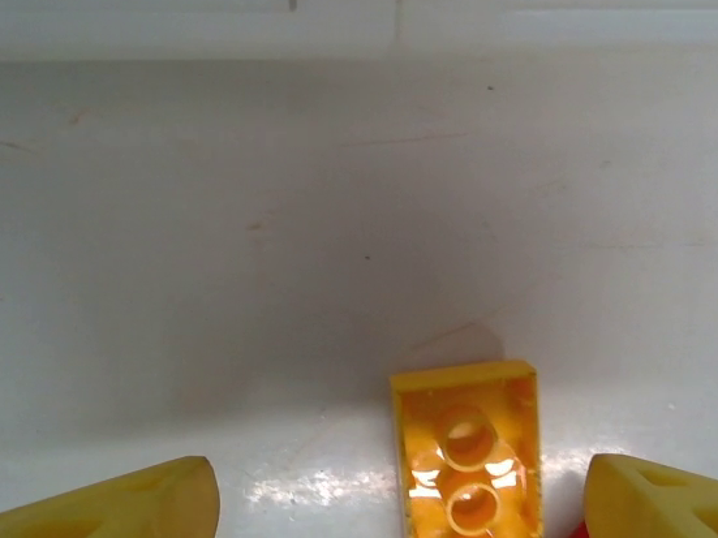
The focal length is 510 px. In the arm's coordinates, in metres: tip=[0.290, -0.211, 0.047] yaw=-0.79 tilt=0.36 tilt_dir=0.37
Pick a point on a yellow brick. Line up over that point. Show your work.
Yellow brick: pixel (469, 502)
Spot straight below the gripper: (381, 423)
Error right in the image ≈ 0.019 m
Error up in the image ≈ -0.016 m
Image right, in the arm's axes = (cos(yaw), sin(yaw)) = (cos(-0.79), sin(-0.79)) = (0.704, -0.710)
Image up, in the arm's axes = (-sin(yaw), cos(yaw)) = (0.710, 0.704)
Move = error right * image right + error up * image up = 0.019 * (0.704, -0.710) + (-0.016) * (0.710, 0.704) = (0.002, -0.025) m
Target = tip + move = (0.290, -0.211) + (0.002, -0.025) = (0.292, -0.236) m
Distance to move = sqrt(0.002^2 + (-0.025)^2) = 0.025 m
Lined up already (within 0.02 m)? 0.025 >= 0.02, so no
